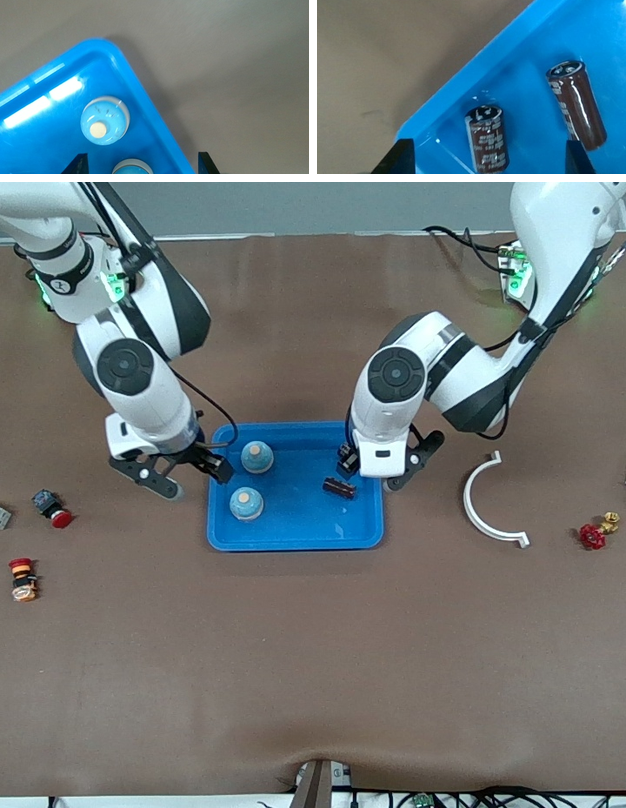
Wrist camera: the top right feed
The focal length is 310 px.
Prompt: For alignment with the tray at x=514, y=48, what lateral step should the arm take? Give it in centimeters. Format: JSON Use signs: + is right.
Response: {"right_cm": 1.4}

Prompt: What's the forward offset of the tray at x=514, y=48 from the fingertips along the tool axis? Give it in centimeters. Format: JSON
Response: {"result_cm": 4.3}

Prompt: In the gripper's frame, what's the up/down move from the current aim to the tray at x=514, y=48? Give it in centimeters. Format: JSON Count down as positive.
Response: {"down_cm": -5.5}

